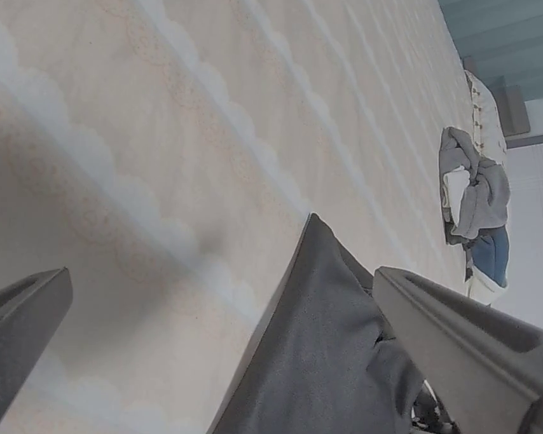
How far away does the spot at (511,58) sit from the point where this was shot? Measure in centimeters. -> 141.3 centimeters
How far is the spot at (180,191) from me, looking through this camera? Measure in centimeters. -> 15.2 centimeters
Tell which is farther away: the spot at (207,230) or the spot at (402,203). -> the spot at (402,203)
